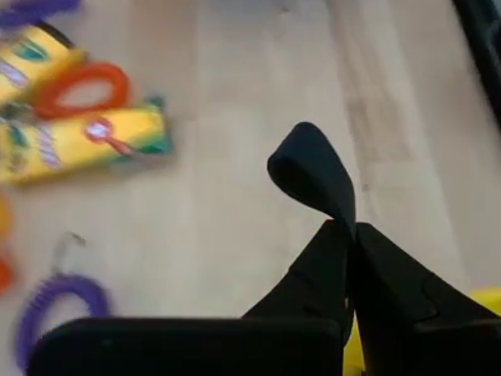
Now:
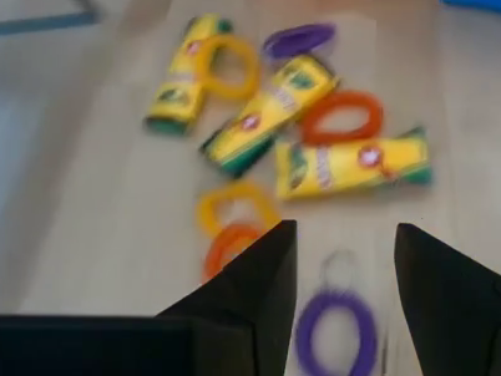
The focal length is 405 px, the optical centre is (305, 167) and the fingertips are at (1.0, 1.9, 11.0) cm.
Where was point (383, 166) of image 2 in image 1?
[114, 140]
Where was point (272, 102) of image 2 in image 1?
out of view
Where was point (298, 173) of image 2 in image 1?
[20, 155]
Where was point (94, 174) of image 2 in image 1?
out of view
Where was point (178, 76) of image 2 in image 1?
out of view
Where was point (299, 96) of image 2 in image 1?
[30, 70]
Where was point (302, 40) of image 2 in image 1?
[36, 8]
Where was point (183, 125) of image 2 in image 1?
out of view
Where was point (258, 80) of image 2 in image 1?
out of view
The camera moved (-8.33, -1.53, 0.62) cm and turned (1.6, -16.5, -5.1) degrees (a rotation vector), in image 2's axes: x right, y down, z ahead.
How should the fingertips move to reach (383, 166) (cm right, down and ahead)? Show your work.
In image 1: (114, 140)
Lens distortion: small
Corrected for the turn = (114, 140) rotated by (-1.6, 16.5, 5.1) degrees = (245, 143)
Shift in x = 245 - 383 = -138 px
Pixels from centre = 245 - 305 = -60 px
Depth = (focal length × move right - pixels from centre × move ahead) / shift = (405 × (-8.33) - (-60) × 0.62) / (-138) = (-3373.65 - (-37.2)) / (-138) = -3336.45 / (-138) = 24.2 cm
Right of the camera = (x - centre x) × depth / focal length = (383 - 305) × 24.2 / 405 = 4.7 cm
Down from the camera = (y - centre y) × depth / focal length = (166 - 167) × 24.2 / 405 = -0.1 cm
From the fingertips = (right, down, depth) - fingertips = (4.7, -0.1, 24.2) - (1.0, 1.9, 11.0) = (3.7, -2.0, 13.2) cm
Between the fingers? no
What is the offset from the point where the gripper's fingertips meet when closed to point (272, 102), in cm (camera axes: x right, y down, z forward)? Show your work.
In image 1: out of view, so can't triangulate
Depth ≈ 28.1 cm
Right of the camera = (x - centre x) × depth / focal length = (272 - 305) × 28.1 / 405 = -2.3 cm
Down from the camera = (y - centre y) × depth / focal length = (102 - 167) × 28.1 / 405 = -4.5 cm
From the fingertips = (right, down, depth) - fingertips = (-2.3, -4.5, 28.1) - (1.0, 1.9, 11.0) = (-3.3, -6.4, 17.1) cm
Between the fingers? no
